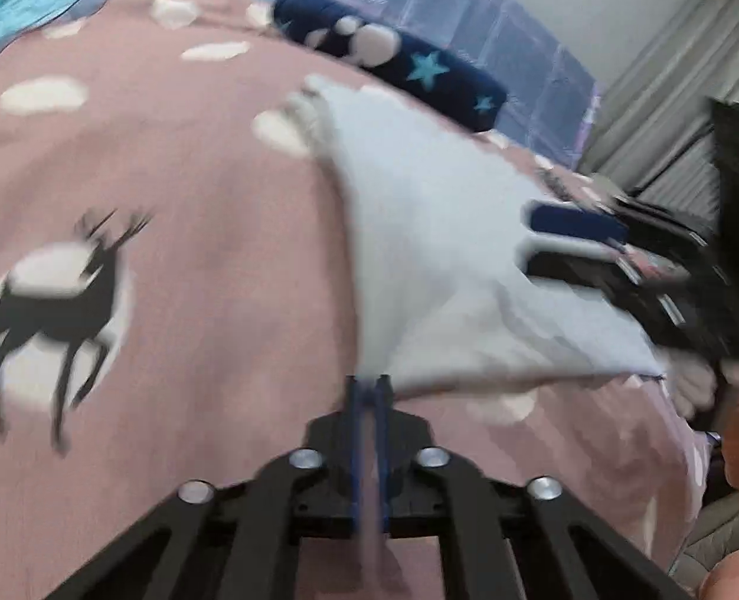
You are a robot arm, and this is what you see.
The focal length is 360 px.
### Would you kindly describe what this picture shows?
A gripper with dark jaws reaches over a pink bedspread with pale spots, where a pale cloth lies near a navy item with stars, while another dark mechanical device is visible at the right.

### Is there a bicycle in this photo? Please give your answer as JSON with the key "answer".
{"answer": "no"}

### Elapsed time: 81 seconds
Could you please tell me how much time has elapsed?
The elapsed time is 81 seconds.

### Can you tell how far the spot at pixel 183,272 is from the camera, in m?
roughly 0.130 meters

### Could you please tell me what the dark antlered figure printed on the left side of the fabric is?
A deer

